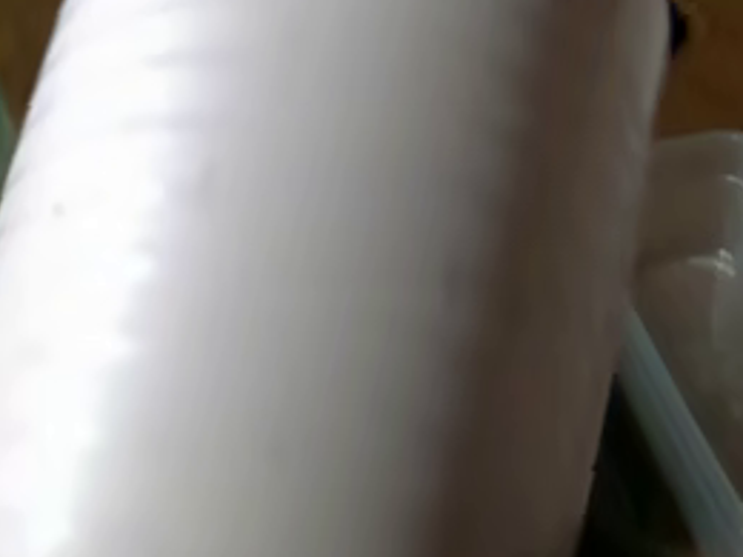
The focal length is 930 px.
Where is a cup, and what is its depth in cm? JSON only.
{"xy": [290, 229], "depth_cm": 7.2}
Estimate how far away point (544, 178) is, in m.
0.077
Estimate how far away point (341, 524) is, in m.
0.067
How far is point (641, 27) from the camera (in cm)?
8.4
